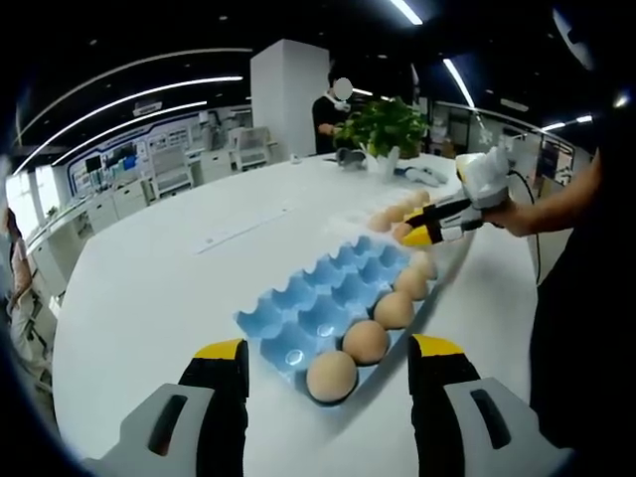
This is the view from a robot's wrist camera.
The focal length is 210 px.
At what distance from the camera does the spot at (180, 181) appear in cm? Answer in a sentence. -> The image puts the spot at (180, 181) at a depth of 190.5 centimetres.
What's the depth of the spot at (320, 279) in this frame in cm? Answer in a sentence. -> Measured from the camera, the spot at (320, 279) is 27.1 centimetres away.
Please report the distance between the lens and the spot at (296, 218). Give it in cm. Answer in a sentence. -> In camera coordinates, the spot at (296, 218) has a depth of 47.8 centimetres.
What distance separates the spot at (310, 342) from the camera in cm? Answer in a sentence. -> The z-distance from the camera to the spot at (310, 342) is 18.9 centimetres.
Along the viewing direction, how far away is the spot at (343, 222) in cm? Answer in a sentence. -> The spot at (343, 222) is at a depth of 39.6 centimetres.
What's the depth of the spot at (207, 171) in this frame in cm? Answer in a sentence. -> In this image, the depth of the spot at (207, 171) is roughly 216.3 centimetres.
For this image, determine the depth of the spot at (245, 367). Give it in cm. Answer in a sentence. -> The spot at (245, 367) is at a depth of 8.9 centimetres.
Tell me how far it is between the spot at (245, 367) and the spot at (310, 342). Give it in cm. Answer in a sentence. -> The actual distance between the spot at (245, 367) and the spot at (310, 342) is close to 10.9 centimetres.
